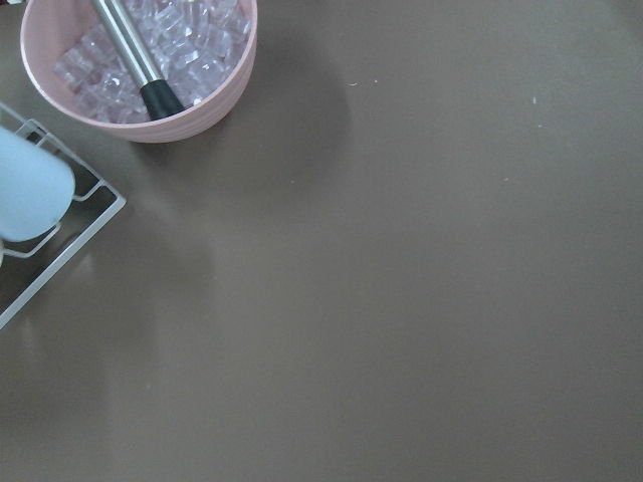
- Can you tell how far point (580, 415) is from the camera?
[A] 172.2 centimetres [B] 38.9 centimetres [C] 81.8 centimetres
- [B]
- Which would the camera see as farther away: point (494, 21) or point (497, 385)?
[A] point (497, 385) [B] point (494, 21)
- [B]
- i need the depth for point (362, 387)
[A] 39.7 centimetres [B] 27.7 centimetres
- [A]
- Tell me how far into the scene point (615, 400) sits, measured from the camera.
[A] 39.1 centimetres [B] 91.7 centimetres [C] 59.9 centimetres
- [A]
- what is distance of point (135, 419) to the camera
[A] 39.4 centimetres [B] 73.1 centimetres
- [A]
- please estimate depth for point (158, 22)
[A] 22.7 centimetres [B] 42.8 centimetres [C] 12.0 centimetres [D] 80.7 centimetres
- [B]
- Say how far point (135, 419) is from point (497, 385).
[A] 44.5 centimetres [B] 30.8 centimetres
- [B]
